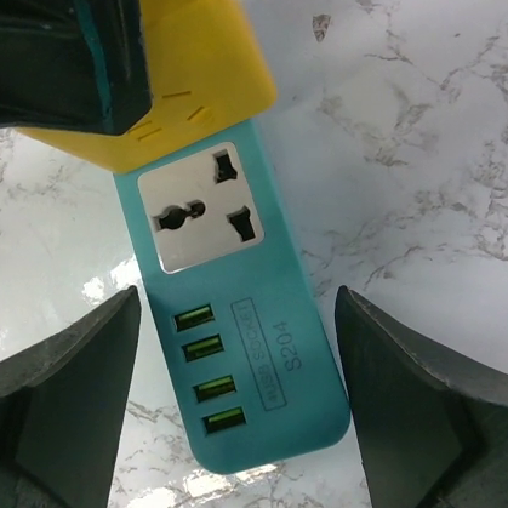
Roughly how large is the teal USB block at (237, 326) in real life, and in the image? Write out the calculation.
Actual span ≈ 9.6 cm
Endpoints: (179, 151), (281, 459)
Span in pixels = √((281 - 179)² + (459 - 151)²) = 324 px
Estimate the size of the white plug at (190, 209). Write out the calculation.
Actual span ≈ 3.3 cm
Endpoints: (151, 223), (250, 190)
Span in pixels = √((250 - 151)² + (223 - 190)²) = 104 px
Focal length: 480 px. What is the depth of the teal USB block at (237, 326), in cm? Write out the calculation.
Distance = focal length · actual span / span in pixels = 480 · 9.6 / 324 = 14.2 cm
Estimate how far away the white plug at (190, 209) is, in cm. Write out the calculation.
Distance = focal length · actual span / span in pixels = 480 · 3.3 / 104 = 15.2 cm
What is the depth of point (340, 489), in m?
0.158
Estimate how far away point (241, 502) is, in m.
0.164
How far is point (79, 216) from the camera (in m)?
0.189
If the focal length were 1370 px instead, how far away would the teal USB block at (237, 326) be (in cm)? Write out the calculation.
Distance = focal length · actual span / span in pixels = 1370 · 9.6 / 324 = 40.6 cm
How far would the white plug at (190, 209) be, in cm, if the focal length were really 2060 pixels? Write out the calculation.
Distance = focal length · actual span / span in pixels = 2060 · 3.3 / 104 = 65.4 cm
